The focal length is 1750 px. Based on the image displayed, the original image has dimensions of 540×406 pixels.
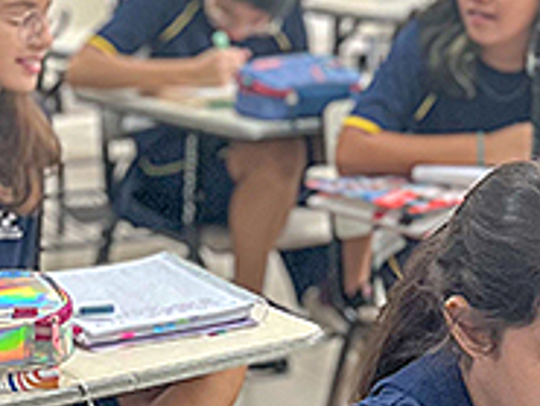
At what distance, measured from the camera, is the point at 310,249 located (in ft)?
13.0

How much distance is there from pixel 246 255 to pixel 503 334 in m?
2.35

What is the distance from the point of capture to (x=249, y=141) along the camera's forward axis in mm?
3785

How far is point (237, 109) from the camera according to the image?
3.67 m

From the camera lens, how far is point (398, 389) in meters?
1.44

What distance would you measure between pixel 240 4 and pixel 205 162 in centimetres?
36

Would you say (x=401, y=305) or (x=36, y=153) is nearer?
(x=401, y=305)

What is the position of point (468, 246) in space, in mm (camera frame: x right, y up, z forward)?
(161, -35, 1424)

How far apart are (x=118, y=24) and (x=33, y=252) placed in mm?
1579

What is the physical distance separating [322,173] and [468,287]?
195 centimetres

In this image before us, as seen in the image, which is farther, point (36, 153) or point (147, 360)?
point (36, 153)

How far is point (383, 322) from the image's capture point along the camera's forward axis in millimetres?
1541

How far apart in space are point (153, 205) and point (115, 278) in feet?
5.49

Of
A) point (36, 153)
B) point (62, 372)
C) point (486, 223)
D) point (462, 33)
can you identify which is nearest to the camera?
point (486, 223)

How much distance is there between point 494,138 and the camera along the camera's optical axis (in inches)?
127

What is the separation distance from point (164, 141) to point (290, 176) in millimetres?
321

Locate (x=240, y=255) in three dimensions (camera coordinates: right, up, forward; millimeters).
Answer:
(-61, -112, 3743)

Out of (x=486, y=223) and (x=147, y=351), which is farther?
(x=147, y=351)

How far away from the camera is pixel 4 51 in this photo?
233 centimetres

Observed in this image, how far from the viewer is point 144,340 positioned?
206 centimetres

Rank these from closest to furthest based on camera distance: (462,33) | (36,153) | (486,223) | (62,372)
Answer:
1. (486,223)
2. (62,372)
3. (36,153)
4. (462,33)

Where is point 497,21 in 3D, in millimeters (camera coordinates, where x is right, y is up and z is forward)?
(427, 341, 3289)

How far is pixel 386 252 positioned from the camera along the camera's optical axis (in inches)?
130
